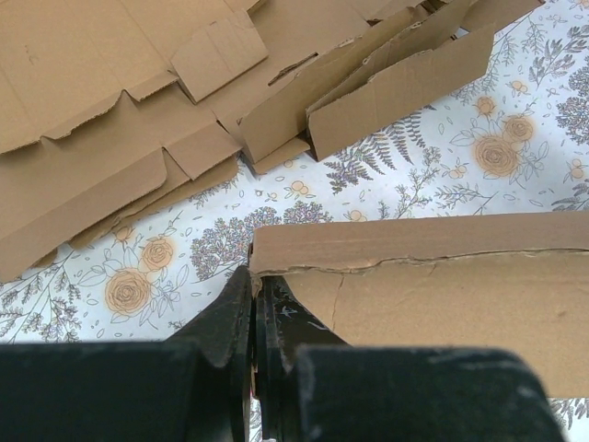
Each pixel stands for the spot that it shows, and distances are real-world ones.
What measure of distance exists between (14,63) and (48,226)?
0.188m

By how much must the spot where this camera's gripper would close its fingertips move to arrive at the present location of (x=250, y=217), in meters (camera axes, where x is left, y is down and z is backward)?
(0.028, -0.023, -0.211)

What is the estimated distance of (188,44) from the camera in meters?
0.360

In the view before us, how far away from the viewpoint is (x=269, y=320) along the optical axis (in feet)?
0.294

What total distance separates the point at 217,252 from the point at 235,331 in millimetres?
271

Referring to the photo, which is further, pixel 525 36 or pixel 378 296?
pixel 525 36

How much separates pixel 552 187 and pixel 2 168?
1.698 feet

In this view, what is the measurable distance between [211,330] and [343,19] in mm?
402

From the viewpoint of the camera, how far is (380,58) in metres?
0.333

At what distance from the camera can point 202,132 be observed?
37.3 cm

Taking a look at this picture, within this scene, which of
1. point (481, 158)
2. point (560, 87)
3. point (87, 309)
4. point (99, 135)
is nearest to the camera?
point (87, 309)

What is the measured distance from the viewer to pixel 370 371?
1.26 inches

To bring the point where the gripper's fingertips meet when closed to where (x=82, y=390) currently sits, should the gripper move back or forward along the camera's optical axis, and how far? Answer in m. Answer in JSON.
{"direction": "back", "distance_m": 0.119}

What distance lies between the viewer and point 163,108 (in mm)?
379

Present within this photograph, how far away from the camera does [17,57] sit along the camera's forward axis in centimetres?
38.2

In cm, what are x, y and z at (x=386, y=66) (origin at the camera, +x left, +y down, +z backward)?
(-7.8, -13.3, -34.7)

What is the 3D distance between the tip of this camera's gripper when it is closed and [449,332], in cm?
8.0

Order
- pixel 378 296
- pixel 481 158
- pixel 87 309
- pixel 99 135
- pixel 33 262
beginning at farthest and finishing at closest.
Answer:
pixel 481 158, pixel 99 135, pixel 87 309, pixel 33 262, pixel 378 296

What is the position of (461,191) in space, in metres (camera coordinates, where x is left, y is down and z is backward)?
(-0.156, -0.028, -0.382)

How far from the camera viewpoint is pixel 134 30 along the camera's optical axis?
0.404 metres

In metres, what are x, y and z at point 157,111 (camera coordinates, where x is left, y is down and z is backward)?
(0.134, -0.106, -0.378)

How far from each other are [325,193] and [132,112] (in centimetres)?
20.3

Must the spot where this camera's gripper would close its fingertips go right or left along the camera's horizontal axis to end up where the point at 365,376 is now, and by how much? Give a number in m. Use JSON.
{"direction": "right", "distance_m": 0.018}

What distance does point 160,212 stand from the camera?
0.355m

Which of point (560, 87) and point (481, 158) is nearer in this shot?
point (481, 158)

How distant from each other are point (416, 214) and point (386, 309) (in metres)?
0.231

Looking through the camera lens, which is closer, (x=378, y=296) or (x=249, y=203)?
(x=378, y=296)
